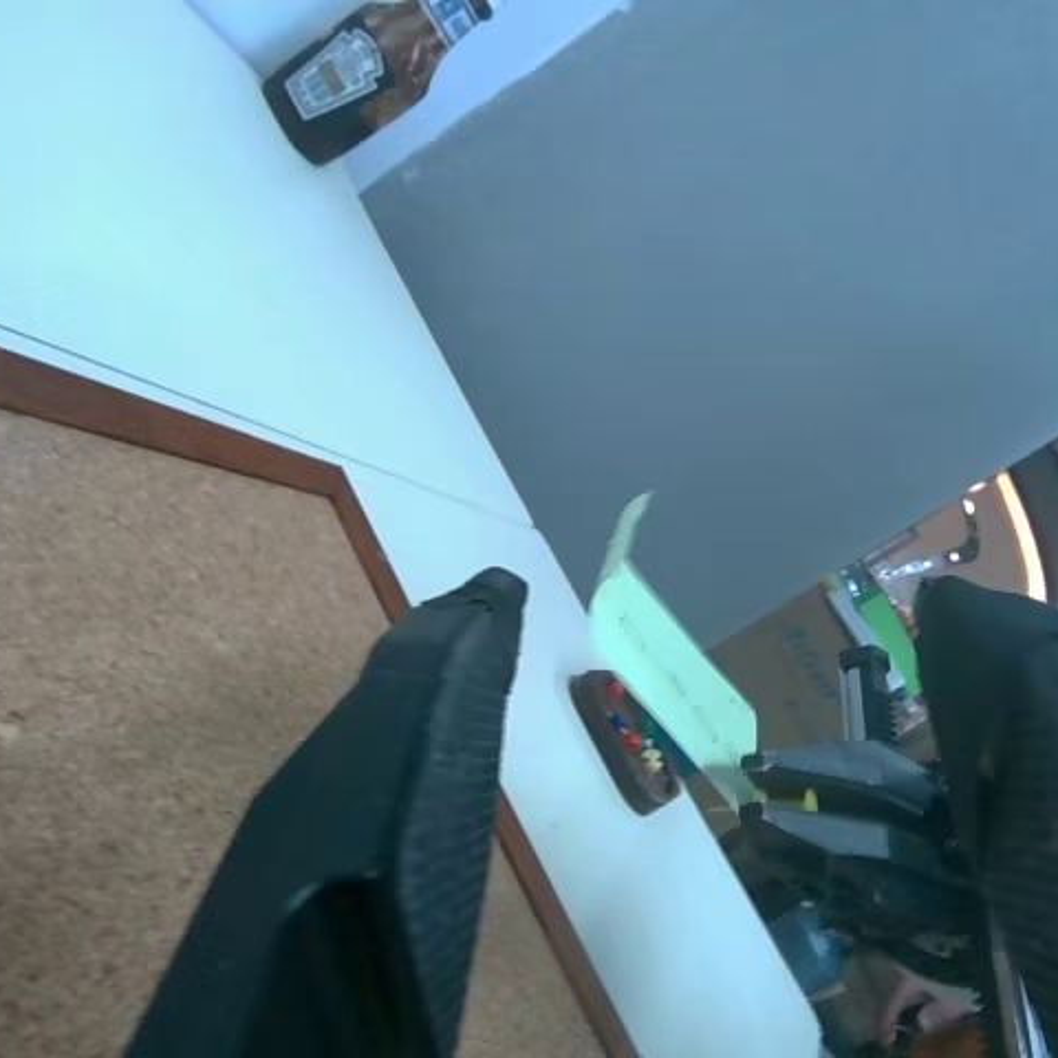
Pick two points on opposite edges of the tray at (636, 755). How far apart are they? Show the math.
True size ≈ 8.9 cm
Edges: (592, 671), (662, 804)
Apparent size = √((662 − 592)² + (804 − 671)²) = 150 px
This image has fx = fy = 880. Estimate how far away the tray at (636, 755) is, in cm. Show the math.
Depth = focal length × true size / apparent size = 880 × 8.9 / 150 = 52.2 cm
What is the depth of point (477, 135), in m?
0.803
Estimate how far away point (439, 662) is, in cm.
7.7
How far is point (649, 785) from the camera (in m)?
0.512
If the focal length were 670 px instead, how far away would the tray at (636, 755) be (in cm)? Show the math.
Depth = focal length × true size / apparent size = 670 × 8.9 / 150 = 39.8 cm
